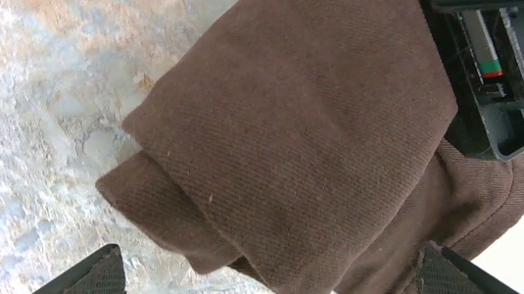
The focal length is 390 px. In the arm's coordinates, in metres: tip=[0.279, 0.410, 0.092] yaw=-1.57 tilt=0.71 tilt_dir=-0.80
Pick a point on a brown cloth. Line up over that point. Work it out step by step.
Brown cloth: at (297, 168)
Where the gripper would land: (249, 252)
Error right in the picture ≈ 0.015 m
Error up in the picture ≈ 0.022 m
Picture right, in the arm's axes = (cos(yaw), sin(yaw)) = (cos(-1.57), sin(-1.57)) = (0.001, -1.000)
Picture up, in the arm's axes = (-sin(yaw), cos(yaw)) = (1.000, 0.001)
Move = error right × picture right + error up × picture up = 0.015 × (0.001, -1.000) + 0.022 × (1.000, 0.001) = (0.022, -0.015) m
New position = tip + move = (0.279, 0.410) + (0.022, -0.015) = (0.301, 0.395) m
Length of the move = √(0.022² + (-0.015)²) = 0.027 m
Lined up before moving (within 0.02 m)? 0.027 ≥ 0.02, so no
